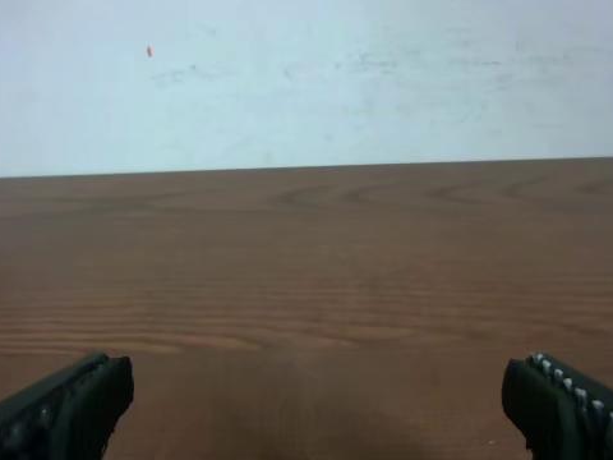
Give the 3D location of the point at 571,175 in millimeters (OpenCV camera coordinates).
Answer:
(365, -75, 555)

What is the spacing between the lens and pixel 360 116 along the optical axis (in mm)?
580

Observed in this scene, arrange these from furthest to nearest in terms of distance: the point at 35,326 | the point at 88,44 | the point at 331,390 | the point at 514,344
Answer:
the point at 88,44
the point at 35,326
the point at 514,344
the point at 331,390

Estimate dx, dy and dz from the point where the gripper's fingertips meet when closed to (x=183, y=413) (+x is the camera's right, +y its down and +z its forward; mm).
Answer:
(-85, 90, 186)

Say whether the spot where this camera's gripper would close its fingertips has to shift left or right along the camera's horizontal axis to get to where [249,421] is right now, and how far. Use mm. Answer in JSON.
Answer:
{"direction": "left", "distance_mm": 40}

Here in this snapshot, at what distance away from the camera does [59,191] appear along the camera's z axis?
59.6 centimetres

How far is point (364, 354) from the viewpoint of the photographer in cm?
31.4

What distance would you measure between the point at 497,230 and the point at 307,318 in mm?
244

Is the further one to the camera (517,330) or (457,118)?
(457,118)

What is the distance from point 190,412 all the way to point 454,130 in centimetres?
49.9

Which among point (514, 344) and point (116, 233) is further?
point (116, 233)

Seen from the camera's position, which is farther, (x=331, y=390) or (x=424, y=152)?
(x=424, y=152)

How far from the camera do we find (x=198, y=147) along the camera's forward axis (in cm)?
60.5

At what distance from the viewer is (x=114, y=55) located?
0.543m

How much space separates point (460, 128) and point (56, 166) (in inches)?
23.41

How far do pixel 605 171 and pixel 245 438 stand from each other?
58.7 cm

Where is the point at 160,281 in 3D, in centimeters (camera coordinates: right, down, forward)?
(-14.0, 5.0, 40.5)

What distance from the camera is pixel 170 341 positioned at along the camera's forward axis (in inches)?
13.25

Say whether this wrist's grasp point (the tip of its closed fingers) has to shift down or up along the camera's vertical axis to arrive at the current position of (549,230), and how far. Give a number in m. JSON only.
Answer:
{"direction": "up", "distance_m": 0.033}

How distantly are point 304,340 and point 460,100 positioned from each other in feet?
1.365

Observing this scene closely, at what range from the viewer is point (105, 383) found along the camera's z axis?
91 millimetres

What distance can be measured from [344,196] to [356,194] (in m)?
0.017

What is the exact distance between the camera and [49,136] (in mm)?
601

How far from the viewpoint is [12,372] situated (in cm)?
32.0

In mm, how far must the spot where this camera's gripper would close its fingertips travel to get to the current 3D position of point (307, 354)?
231

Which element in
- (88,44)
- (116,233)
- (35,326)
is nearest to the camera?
(35,326)

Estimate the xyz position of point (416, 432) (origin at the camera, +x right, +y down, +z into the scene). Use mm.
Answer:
(70, 128, 258)
